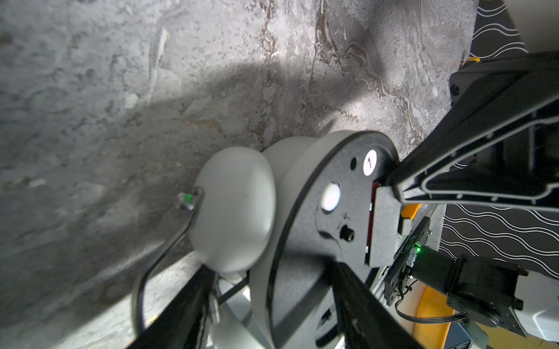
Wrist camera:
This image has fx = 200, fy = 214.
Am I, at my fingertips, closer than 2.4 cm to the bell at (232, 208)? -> No.
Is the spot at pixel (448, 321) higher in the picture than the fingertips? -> No.
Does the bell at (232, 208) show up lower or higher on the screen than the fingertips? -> Higher.
